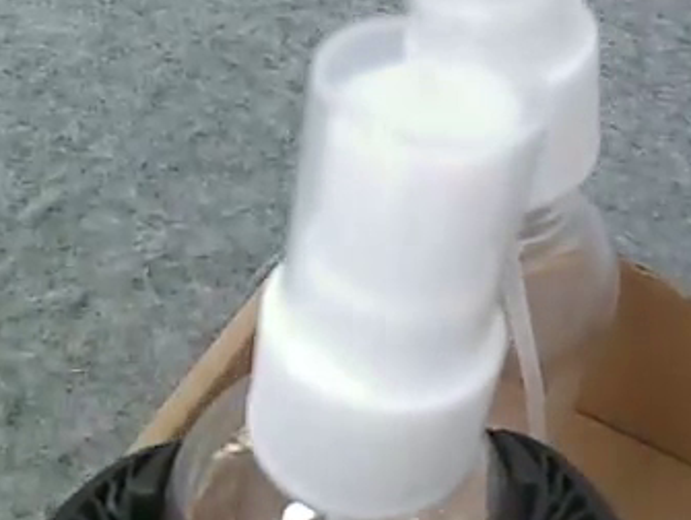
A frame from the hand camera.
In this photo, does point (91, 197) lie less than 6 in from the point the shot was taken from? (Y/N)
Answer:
N
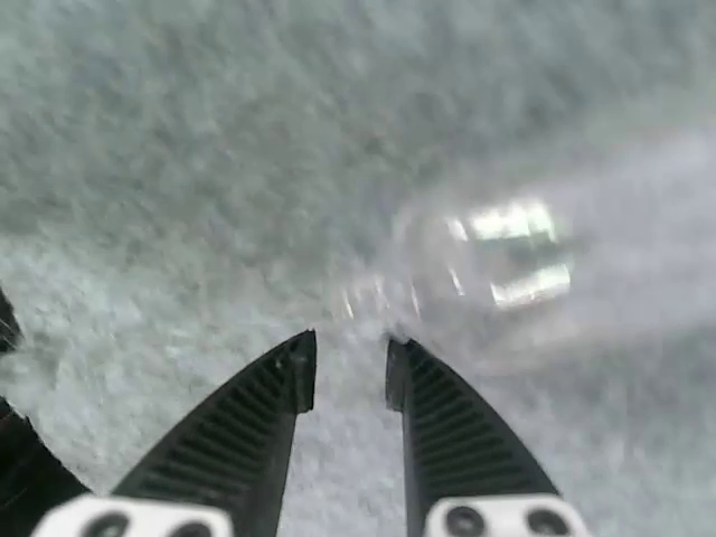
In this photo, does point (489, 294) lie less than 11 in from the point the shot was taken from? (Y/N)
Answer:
Y
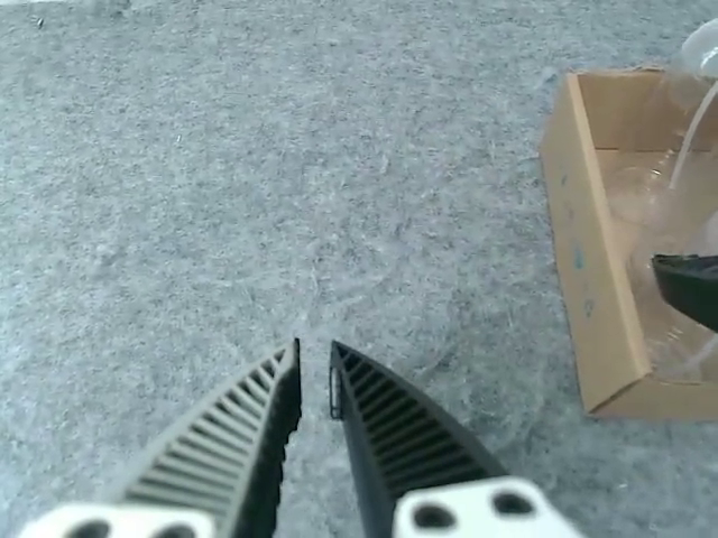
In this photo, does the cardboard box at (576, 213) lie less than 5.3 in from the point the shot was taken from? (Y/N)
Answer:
N
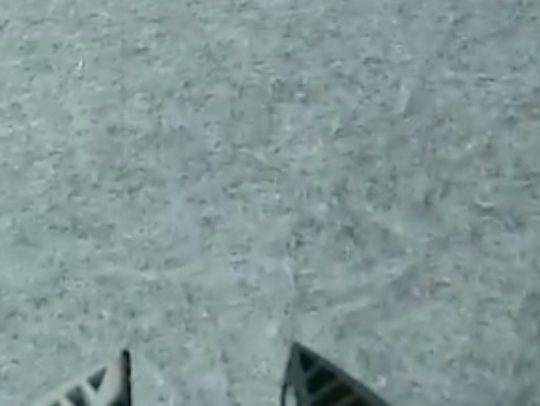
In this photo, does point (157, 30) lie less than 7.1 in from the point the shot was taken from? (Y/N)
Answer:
N
